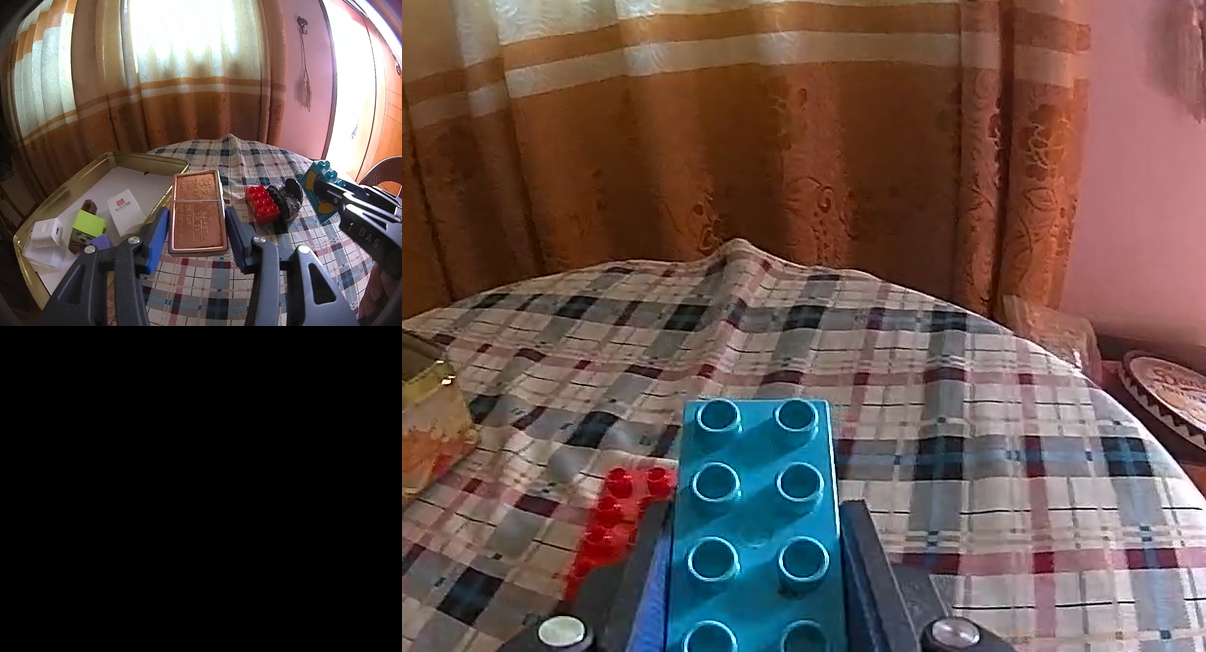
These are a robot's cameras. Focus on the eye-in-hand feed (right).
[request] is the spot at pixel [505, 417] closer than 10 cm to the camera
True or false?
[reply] False.
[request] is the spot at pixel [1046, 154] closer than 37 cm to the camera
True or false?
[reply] False.
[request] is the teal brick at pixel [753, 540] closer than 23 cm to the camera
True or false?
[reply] True.
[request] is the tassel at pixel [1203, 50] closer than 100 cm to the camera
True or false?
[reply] True.
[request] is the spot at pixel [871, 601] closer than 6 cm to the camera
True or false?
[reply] False.
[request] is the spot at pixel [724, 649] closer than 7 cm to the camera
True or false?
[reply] False.
